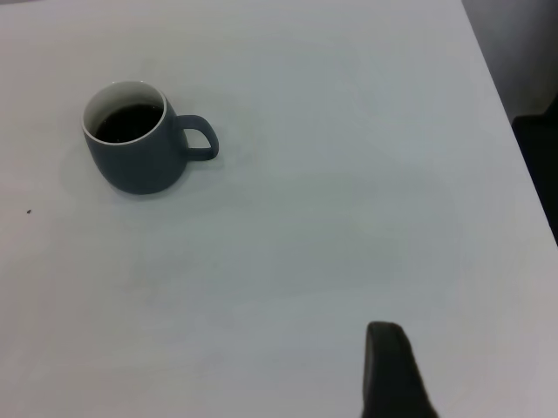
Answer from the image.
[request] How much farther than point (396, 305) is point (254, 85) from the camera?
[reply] It's 0.144 m farther away.
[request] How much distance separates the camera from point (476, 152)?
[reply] Somewhere near 0.575 m.
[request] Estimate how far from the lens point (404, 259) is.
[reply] Roughly 0.512 m from the viewpoint.
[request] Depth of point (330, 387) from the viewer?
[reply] It's 0.454 m away.
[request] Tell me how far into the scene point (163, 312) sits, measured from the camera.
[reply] Approximately 0.491 m.
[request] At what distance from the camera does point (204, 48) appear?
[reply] Maybe 0.667 m.
